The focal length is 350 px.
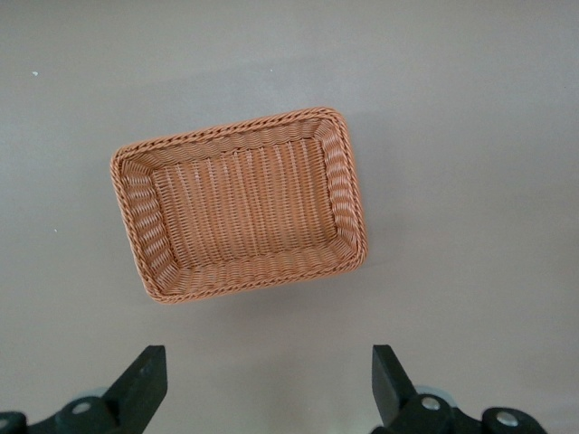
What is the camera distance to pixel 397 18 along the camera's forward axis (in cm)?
51.8

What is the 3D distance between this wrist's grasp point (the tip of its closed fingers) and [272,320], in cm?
44.7

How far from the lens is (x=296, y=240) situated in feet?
1.885

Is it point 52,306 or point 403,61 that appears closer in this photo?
point 403,61

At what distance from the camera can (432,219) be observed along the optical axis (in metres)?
0.573

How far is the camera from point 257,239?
573 millimetres

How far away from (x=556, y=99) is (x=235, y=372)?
68.9cm

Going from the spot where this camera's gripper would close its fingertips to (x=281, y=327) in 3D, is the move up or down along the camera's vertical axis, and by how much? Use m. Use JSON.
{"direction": "down", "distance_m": 0.121}

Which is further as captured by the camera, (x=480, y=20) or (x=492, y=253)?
(x=492, y=253)

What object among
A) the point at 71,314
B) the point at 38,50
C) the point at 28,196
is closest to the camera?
the point at 38,50

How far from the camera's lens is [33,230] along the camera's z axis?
562 millimetres

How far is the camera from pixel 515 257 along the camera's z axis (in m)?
0.587

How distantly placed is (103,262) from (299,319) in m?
0.340

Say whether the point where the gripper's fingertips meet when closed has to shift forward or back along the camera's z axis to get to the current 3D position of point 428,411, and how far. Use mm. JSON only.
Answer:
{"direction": "back", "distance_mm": 65}

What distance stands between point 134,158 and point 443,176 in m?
0.475

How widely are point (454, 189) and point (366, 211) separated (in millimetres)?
146

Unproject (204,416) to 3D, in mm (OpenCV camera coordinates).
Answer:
(-159, 352, 626)

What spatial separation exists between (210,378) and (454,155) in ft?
1.826

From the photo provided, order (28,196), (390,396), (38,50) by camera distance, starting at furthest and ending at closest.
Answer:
(28,196) > (38,50) > (390,396)

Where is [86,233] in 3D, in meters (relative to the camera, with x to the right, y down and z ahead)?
(-0.334, 0.021, 0.565)

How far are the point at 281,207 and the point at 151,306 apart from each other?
0.278 meters

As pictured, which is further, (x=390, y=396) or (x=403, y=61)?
(x=403, y=61)

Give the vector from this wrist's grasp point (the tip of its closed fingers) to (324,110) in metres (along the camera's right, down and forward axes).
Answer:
(0.055, -0.215, 0.320)

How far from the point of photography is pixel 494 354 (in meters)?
0.617

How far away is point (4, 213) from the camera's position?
55.7 cm

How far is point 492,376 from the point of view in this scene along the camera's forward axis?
2.049ft

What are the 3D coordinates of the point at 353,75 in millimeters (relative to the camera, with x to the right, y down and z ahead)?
(93, -221, 531)
